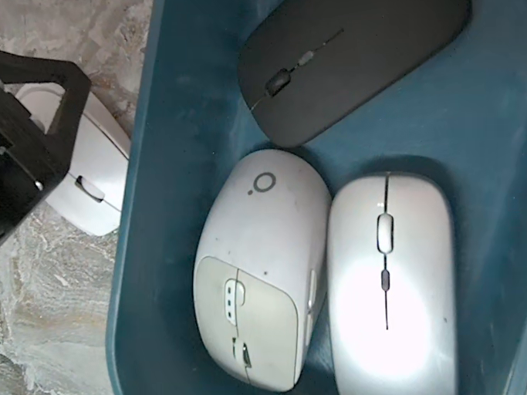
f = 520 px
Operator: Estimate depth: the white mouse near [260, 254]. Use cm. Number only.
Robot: 23.2
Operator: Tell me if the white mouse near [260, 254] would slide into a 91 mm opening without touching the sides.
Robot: yes
